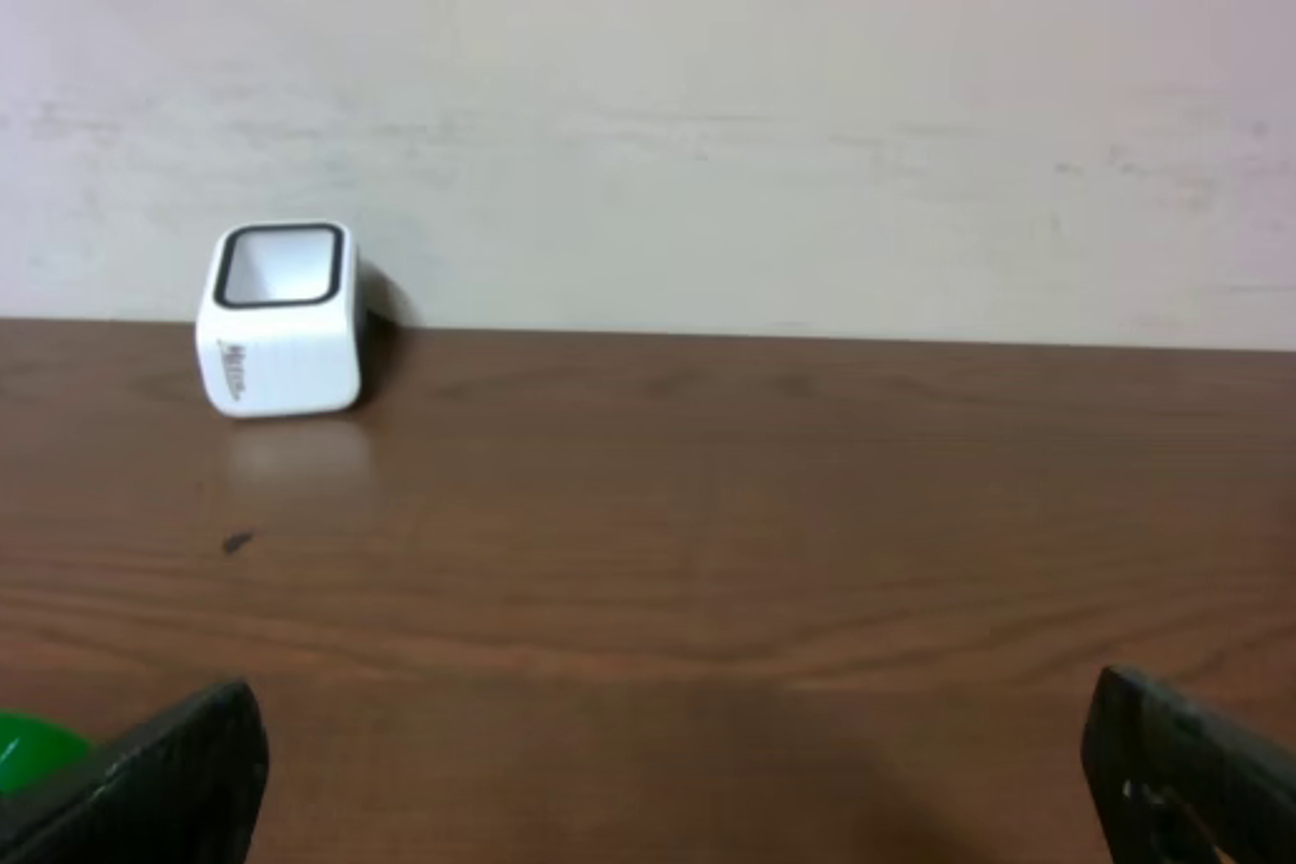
the white barcode scanner @ 280,305 - width (cm) = 8.9
depth of the white barcode scanner @ 280,305 (cm) = 47.6
